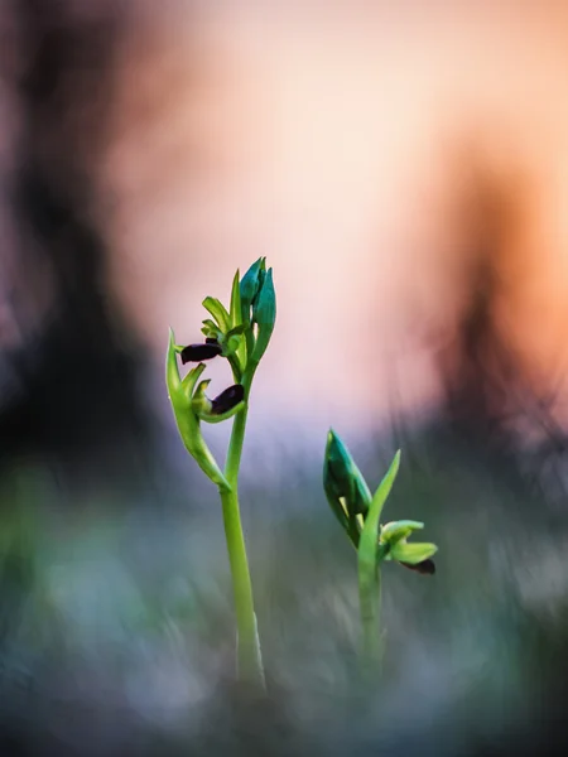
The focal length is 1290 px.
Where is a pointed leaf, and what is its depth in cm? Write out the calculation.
Position in the image: (375, 516)
Endpoints: (361, 568), (399, 449)
Span in the image = √((399 − 361)² + (568 − 449)²) = 125 px
Actual span ≈ 3.7 cm
Distance from the camera = focal length × actual span ÷ span in the image = 1290 × 3.7 ÷ 125 = 38.2 cm
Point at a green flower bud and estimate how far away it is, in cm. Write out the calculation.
Position in the image: (345, 486)
Endpoints: (331, 429), (356, 545)
Span in the image = √((356 − 331)² + (545 − 429)²) = 119 px
Actual span ≈ 3.6 cm
Distance from the camera = focal length × actual span ÷ span in the image = 1290 × 3.6 ÷ 119 = 39.0 cm
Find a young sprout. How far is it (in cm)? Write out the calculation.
Position in the image: (196, 409)
Endpoints: (237, 273), (241, 678)
Span in the image = √((241 − 237)² + (678 − 273)²) = 405 px
Actual span ≈ 12.3 cm
Distance from the camera = focal length × actual span ÷ span in the image = 1290 × 12.3 ÷ 405 = 39.2 cm
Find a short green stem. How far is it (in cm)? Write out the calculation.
Position in the image: (240, 557)
Endpoints: (242, 380), (248, 680)
Span in the image = √((248 − 242)² + (680 − 380)²) = 300 px
Actual span ≈ 8.6 cm
Distance from the camera = focal length × actual span ÷ span in the image = 1290 × 8.6 ÷ 300 = 37.0 cm
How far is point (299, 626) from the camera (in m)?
0.34
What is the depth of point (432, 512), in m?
0.43
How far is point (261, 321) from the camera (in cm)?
39.6
